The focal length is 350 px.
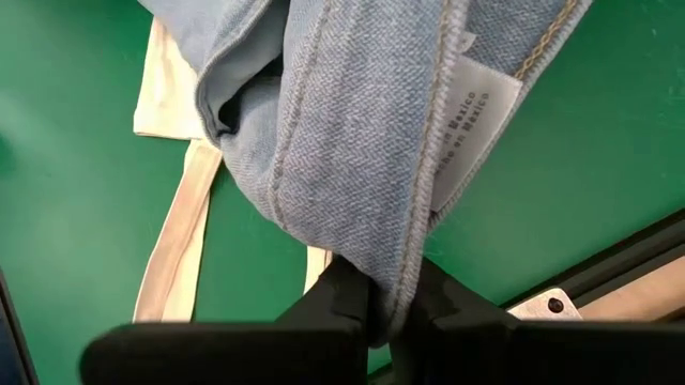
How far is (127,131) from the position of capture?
0.34 m

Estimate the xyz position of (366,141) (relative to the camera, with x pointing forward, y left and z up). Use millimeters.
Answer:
(78, -6, 12)

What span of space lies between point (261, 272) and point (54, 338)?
0.753 ft

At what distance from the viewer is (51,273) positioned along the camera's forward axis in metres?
0.35

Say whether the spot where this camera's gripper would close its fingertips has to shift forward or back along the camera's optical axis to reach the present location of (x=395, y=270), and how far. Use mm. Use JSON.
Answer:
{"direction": "back", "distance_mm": 32}

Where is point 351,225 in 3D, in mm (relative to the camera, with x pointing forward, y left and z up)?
(81, -2, -7)

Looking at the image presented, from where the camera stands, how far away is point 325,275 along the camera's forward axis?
75mm

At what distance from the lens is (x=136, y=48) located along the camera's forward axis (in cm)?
35.1

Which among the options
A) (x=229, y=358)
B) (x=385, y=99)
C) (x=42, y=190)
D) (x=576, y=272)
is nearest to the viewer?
(x=229, y=358)

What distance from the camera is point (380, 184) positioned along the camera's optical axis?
0.08 m

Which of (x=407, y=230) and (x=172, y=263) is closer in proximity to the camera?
(x=407, y=230)

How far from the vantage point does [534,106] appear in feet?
0.89

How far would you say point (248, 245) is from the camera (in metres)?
0.31

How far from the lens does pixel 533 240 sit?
0.26 m

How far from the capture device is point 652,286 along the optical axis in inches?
9.09

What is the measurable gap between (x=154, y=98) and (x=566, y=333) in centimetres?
38.2

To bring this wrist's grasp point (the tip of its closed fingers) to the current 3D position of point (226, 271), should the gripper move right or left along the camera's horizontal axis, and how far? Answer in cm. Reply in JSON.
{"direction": "left", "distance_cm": 11.4}

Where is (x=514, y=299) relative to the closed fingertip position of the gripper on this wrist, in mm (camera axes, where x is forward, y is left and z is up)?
(148, -118, -61)

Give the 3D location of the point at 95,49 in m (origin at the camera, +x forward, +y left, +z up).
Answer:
(0.363, 0.260, 0.153)

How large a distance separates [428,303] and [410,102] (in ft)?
0.14

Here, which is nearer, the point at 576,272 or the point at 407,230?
the point at 407,230

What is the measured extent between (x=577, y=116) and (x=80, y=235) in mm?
462

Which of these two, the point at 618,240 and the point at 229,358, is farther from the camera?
the point at 618,240

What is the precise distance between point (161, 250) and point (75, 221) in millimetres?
112

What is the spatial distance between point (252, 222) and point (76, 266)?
0.19m

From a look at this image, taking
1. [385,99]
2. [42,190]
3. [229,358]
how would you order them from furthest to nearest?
[42,190], [385,99], [229,358]

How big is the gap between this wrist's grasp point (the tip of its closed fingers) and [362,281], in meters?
0.04
